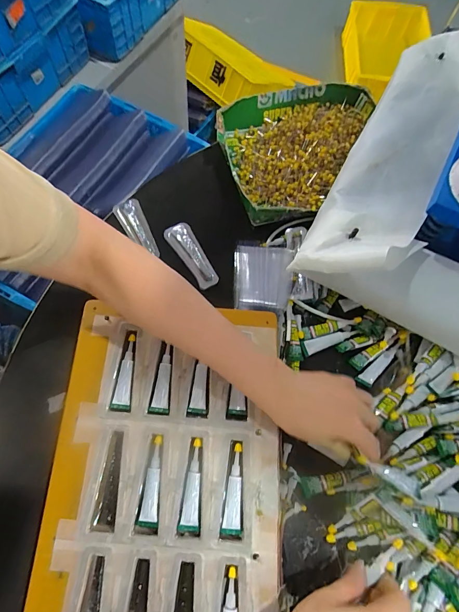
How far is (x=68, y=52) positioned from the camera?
2.670 ft

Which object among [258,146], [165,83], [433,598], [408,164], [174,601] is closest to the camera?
[174,601]

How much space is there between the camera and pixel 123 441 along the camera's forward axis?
1.068ft

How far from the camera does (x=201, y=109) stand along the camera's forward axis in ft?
4.745

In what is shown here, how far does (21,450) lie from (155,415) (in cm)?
16.1

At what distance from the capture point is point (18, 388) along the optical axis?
36.6cm

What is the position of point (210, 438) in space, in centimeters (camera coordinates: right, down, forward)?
(-2.2, 14.1, 33.6)

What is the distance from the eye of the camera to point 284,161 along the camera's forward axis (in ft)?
1.660

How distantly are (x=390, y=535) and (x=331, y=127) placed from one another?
1.724 ft

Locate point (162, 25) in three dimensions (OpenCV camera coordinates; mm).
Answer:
(-180, -720, 920)

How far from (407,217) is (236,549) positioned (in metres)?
0.372

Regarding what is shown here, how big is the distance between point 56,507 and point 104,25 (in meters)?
1.012

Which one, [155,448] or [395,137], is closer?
[155,448]

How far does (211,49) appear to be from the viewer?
4.366ft

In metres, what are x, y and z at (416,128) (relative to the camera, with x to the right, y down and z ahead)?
(0.224, -0.212, 0.445)

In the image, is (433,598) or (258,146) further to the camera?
(258,146)

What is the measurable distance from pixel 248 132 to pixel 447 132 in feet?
0.849

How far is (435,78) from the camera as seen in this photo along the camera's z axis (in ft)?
1.573

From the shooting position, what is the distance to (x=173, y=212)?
48.4 cm

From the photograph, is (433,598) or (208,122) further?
(208,122)

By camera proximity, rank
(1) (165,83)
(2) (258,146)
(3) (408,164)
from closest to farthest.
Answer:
(3) (408,164) < (2) (258,146) < (1) (165,83)

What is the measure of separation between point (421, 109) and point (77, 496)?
1.957 ft

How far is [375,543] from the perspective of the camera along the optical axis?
0.334 metres
